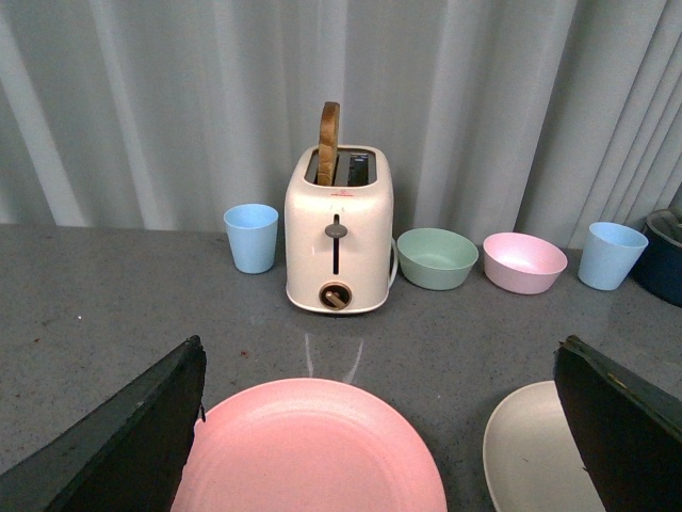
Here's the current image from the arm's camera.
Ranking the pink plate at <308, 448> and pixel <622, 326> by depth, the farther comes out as pixel <622, 326>.
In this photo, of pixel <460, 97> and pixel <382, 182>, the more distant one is pixel <460, 97>.
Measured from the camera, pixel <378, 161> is 57 centimetres away.
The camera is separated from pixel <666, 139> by 63 centimetres.
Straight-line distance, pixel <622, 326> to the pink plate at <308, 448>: 45 centimetres.
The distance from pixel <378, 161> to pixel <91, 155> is 49 centimetres.
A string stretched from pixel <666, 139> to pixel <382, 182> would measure 46 centimetres.
